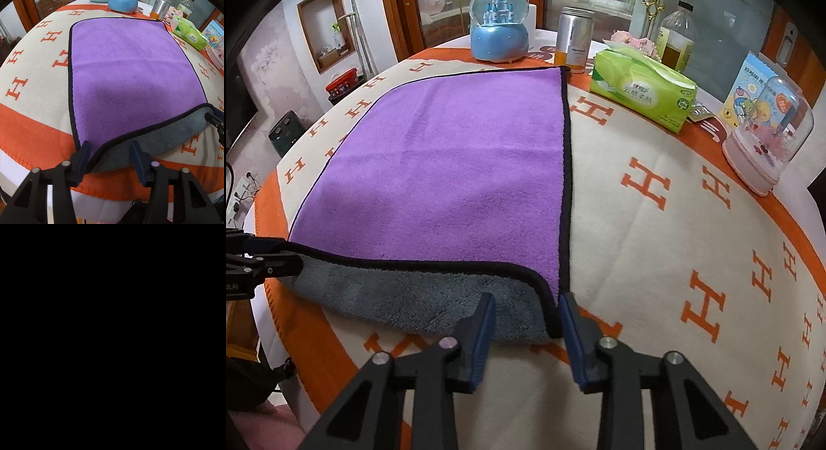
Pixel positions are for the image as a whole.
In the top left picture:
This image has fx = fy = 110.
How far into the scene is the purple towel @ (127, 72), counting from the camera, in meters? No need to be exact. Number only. 0.16
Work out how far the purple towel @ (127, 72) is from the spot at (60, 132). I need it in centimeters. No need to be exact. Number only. 14
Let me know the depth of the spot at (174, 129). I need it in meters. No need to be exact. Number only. 0.14
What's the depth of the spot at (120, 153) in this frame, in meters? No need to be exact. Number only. 0.11
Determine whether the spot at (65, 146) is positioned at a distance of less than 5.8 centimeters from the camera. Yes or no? No
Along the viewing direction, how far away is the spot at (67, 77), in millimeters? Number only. 153
